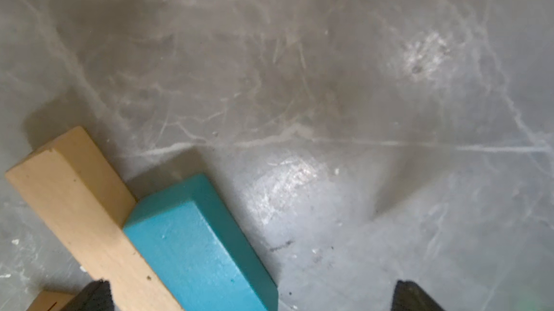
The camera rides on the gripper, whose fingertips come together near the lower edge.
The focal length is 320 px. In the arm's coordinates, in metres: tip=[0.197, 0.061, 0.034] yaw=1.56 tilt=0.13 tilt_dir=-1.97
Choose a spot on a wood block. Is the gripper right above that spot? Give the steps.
Wood block: pixel (67, 181)
Going straight down, the gripper lands at: (256, 224)
Gap right in the image ≈ -0.061 m
Gap up in the image ≈ 0.023 m
Image right, in the arm's axes = (cos(yaw), sin(yaw)) = (cos(1.56), sin(1.56)) = (0.011, 1.000)
Image up, in the arm's axes = (-sin(yaw), cos(yaw)) = (-1.000, 0.011)
Move = gap right × image right + gap up × image up = -0.061 × (0.011, 1.000) + 0.023 × (-1.000, 0.011) = (-0.024, -0.061) m
Target = tip + move = (0.197, 0.061) + (-0.024, -0.061) = (0.173, 0.000) m
Distance to move = √((-0.024)² + (-0.061)²) = 0.066 m
Lined up (within 0.02 m)? 0.066 ≥ 0.02, so no
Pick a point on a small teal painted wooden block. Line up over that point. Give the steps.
Small teal painted wooden block: pixel (182, 229)
Going straight down, the gripper lands at: (256, 224)
Gap right in the image ≈ -0.024 m
Gap up in the image ≈ 0.008 m
Image right, in the arm's axes = (cos(yaw), sin(yaw)) = (cos(1.56), sin(1.56)) = (0.011, 1.000)
Image up, in the arm's axes = (-sin(yaw), cos(yaw)) = (-1.000, 0.011)
Move = gap right × image right + gap up × image up = -0.024 × (0.011, 1.000) + 0.008 × (-1.000, 0.011) = (-0.008, -0.024) m
Target = tip + move = (0.197, 0.061) + (-0.008, -0.024) = (0.189, 0.037) m
Distance to move = √((-0.008)² + (-0.024)²) = 0.025 m
Lined up already (within 0.02 m)? 0.025 ≥ 0.02, so no
